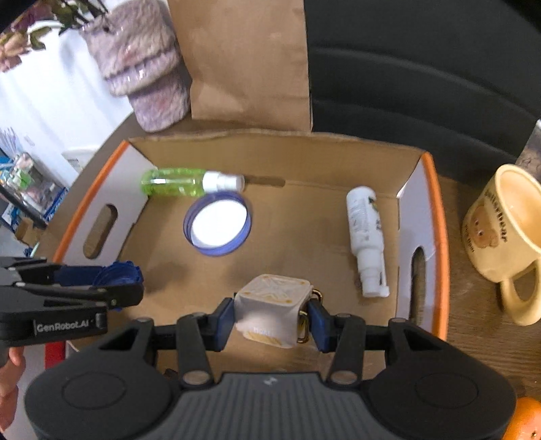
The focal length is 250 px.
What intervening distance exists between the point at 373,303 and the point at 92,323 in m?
0.205

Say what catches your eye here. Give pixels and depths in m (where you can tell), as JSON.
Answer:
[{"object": "mottled purple vase", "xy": [145, 74], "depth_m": 0.268}, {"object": "white plug adapter", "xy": [271, 306], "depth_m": 0.130}, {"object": "orange", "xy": [526, 420]}, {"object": "white bottle", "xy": [365, 234], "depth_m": 0.196}, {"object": "black bag", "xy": [406, 68], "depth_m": 0.165}, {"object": "cream mug", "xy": [507, 230]}]

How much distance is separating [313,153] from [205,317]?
177mm

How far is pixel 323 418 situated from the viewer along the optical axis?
43 mm

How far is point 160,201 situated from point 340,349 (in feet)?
0.919

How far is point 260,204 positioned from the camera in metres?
0.259

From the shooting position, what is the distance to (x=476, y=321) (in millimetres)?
167

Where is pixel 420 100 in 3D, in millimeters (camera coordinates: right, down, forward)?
(146, -142, 186)

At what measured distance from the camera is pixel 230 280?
8.88 inches

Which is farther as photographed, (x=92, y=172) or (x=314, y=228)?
(x=92, y=172)

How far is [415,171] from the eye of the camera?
0.193m

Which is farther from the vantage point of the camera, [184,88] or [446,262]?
[184,88]

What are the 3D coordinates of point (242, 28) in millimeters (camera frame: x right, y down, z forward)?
(-34, -253, 212)

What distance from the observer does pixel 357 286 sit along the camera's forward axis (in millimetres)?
204

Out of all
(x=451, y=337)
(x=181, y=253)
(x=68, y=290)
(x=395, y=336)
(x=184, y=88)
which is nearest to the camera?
(x=395, y=336)

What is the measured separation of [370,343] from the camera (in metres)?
0.086

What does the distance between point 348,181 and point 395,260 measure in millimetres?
91

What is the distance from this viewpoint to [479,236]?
174 mm
